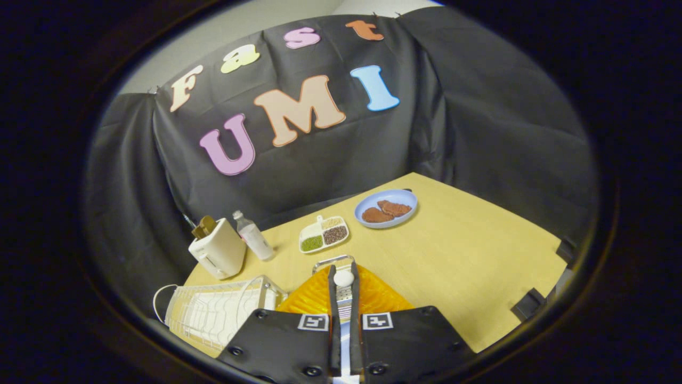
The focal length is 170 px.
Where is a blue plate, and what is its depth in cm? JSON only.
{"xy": [398, 196], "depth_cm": 56.2}
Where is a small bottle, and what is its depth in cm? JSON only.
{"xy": [247, 230], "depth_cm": 45.9}
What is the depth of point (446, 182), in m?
0.872
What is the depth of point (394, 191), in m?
0.582
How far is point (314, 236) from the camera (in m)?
0.532
